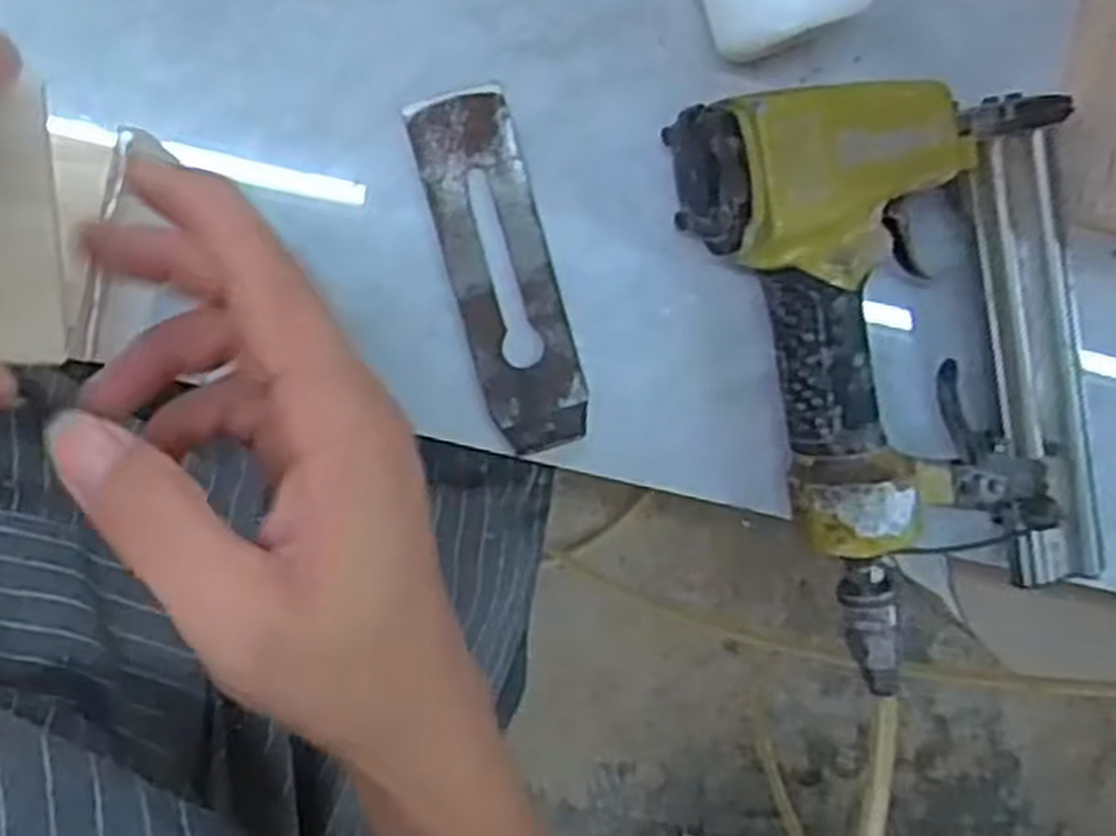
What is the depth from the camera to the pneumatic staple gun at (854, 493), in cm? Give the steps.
Edge pixels: (826, 83), (886, 699)
Actual span across the line of sight ≈ 26.3 cm
Span in the image = √((886 − 826)² + (699 − 83)²) = 619 px
Focal length ≈ 1050 px
Depth = focal length × actual span ÷ span in the image = 1050 × 26.3 ÷ 619 = 44.6 cm
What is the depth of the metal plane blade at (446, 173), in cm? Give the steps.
Edge pixels: (448, 93), (549, 451)
Actual span across the line of sight ≈ 15.9 cm
Span in the image = √((549 − 448)² + (451 − 93)²) = 372 px
Depth = focal length × actual span ÷ span in the image = 1050 × 15.9 ÷ 372 = 44.9 cm
